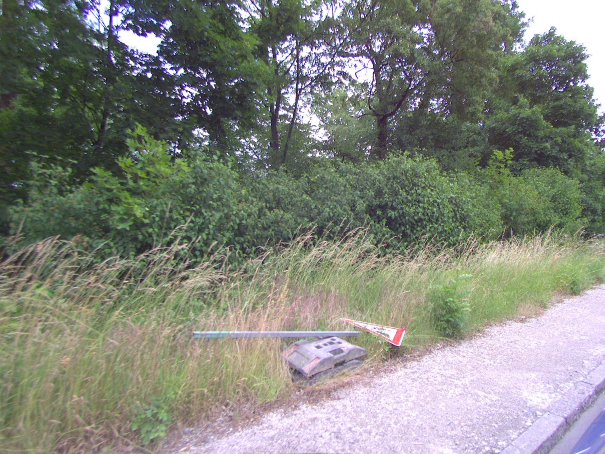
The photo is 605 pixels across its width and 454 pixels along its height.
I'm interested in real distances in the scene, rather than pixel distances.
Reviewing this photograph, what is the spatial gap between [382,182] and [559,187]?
9.26 meters

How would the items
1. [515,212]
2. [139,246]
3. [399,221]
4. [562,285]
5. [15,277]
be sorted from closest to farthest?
[15,277] < [139,246] < [399,221] < [562,285] < [515,212]

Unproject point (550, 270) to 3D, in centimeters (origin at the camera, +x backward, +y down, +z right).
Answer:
(-775, 89, 524)

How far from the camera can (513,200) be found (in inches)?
431

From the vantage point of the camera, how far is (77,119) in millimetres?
8407

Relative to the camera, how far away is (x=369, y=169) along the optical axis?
7144mm

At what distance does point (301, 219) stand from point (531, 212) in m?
9.03

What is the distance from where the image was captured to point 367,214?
646cm

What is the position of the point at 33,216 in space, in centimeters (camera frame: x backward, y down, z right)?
(-421, -11, -294)

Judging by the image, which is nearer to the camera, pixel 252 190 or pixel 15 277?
pixel 15 277

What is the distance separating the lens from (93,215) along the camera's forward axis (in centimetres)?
459

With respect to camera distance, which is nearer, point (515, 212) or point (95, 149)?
point (95, 149)

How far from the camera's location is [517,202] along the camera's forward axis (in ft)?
36.5

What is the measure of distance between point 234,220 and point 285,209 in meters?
1.40

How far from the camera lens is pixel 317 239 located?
6.39m

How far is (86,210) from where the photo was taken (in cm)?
446

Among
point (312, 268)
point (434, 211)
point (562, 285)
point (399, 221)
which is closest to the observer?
point (312, 268)

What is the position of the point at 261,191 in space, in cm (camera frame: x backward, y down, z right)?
(-560, -51, -61)

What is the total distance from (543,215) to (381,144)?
248 inches

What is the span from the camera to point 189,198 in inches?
181

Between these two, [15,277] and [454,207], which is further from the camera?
[454,207]

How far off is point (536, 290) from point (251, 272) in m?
5.21

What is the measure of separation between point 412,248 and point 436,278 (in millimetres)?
1305
